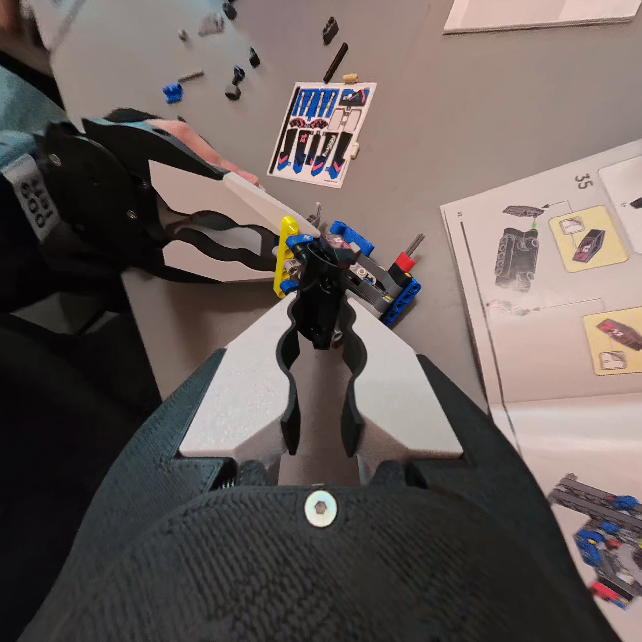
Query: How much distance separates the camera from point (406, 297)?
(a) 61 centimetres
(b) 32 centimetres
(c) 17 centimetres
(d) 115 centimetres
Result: c
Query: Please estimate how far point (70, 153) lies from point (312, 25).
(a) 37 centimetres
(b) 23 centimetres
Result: b
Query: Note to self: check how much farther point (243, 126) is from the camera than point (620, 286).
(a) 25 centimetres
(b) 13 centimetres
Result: b
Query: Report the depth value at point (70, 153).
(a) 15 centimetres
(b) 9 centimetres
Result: a
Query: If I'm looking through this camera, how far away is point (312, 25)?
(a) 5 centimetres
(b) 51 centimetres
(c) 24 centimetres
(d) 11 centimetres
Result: c
